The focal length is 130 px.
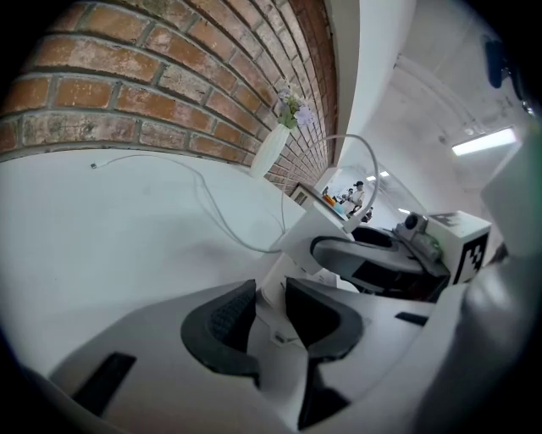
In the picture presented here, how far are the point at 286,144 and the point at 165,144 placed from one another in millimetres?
604

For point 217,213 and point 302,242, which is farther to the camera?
point 217,213

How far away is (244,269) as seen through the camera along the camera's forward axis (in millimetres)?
149

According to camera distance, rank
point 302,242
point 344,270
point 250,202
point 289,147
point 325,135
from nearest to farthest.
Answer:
1. point 344,270
2. point 302,242
3. point 250,202
4. point 289,147
5. point 325,135

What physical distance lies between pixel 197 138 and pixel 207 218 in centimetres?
25.6

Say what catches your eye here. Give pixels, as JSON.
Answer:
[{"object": "white power strip", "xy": [276, 285]}]

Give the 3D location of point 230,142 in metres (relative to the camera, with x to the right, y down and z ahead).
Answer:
(-0.131, -0.246, 0.379)

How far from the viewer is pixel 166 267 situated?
9.7 centimetres

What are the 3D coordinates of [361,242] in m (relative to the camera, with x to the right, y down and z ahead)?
(0.082, 0.023, 0.101)

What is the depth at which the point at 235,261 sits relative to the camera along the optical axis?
0.496ft

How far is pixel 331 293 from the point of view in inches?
2.53

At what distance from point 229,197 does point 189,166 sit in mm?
127

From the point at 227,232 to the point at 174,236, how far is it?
0.237ft

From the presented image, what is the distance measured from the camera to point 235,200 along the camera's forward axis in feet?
0.869

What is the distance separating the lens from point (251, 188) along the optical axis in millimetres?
367

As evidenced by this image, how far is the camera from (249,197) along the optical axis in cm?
31.2

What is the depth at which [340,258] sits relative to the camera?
0.096 metres

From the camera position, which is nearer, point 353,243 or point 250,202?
point 353,243
